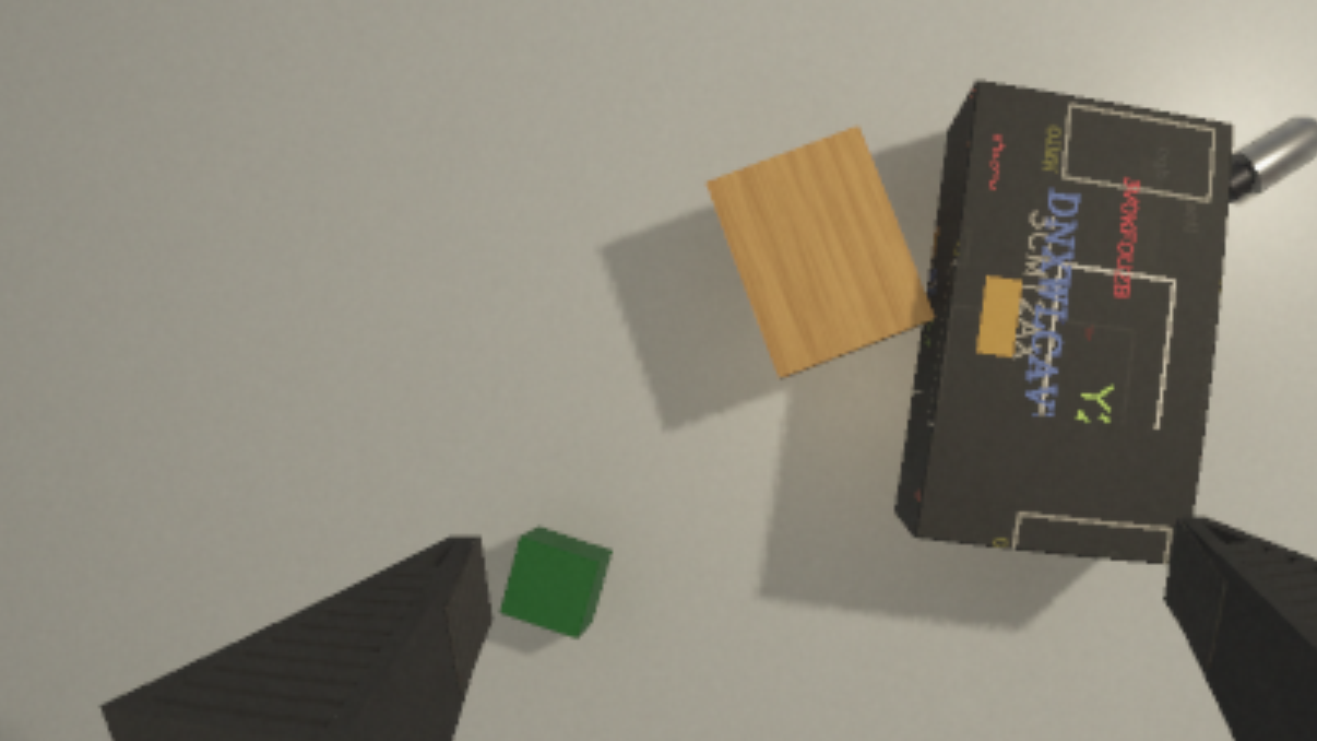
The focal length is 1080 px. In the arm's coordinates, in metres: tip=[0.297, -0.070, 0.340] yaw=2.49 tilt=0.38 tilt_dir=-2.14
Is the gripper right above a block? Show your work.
Block: at (820, 250)
Where the gripper would land: (812, 461)
Gap right in the picture: about 0.003 m
Gap up in the picture: about 0.073 m
Picture right, in the arm's axes = (cos(yaw), sin(yaw)) = (cos(2.49), sin(2.49)) = (-0.795, 0.606)
Picture up, in the arm's axes = (-sin(yaw), cos(yaw)) = (-0.606, -0.795)
Move = gap right * picture right + gap up * picture up = 0.003 * (-0.795, 0.606) + 0.073 * (-0.606, -0.795) = (-0.047, -0.056) m
Goal = tip + move = (0.297, -0.070) + (-0.047, -0.056) = (0.250, -0.126) m
Distance to move = sqrt((-0.047)^2 + (-0.056)^2) = 0.073 m
Lined up (within 0.02 m)? 0.073 >= 0.02, so no
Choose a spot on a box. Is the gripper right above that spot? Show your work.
Box: at (1066, 326)
Where the gripper would land: (812, 461)
Gap right in the picture: about 0.081 m
Gap up in the picture: about 0.045 m
Picture right, in the arm's axes = (cos(yaw), sin(yaw)) = (cos(2.49), sin(2.49)) = (-0.795, 0.606)
Picture up, in the arm's axes = (-sin(yaw), cos(yaw)) = (-0.606, -0.795)
Move = gap right * picture right + gap up * picture up = 0.081 * (-0.795, 0.606) + 0.045 * (-0.606, -0.795) = (-0.092, 0.013) m
Goal = tip + move = (0.297, -0.070) + (-0.092, 0.013) = (0.205, -0.057) m
Distance to move = sqrt((-0.092)^2 + 0.013^2) = 0.093 m
Lined up (within 0.02 m)? 0.093 >= 0.02, so no
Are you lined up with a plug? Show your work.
Plug: at (1276, 155)
Where the gripper would land: (812, 461)
Gap right in the picture: about 0.186 m
Gap up in the picture: about 0.112 m
Picture right, in the arm's axes = (cos(yaw), sin(yaw)) = (cos(2.49), sin(2.49)) = (-0.795, 0.606)
Picture up, in the arm's axes = (-sin(yaw), cos(yaw)) = (-0.606, -0.795)
Move = gap right * picture right + gap up * picture up = 0.186 * (-0.795, 0.606) + 0.112 * (-0.606, -0.795) = (-0.216, 0.024) m
Goal = tip + move = (0.297, -0.070) + (-0.216, 0.024) = (0.081, -0.046) m
Distance to move = sqrt((-0.216)^2 + 0.024^2) = 0.217 m
Lined up (within 0.02 m)? 0.217 >= 0.02, so no
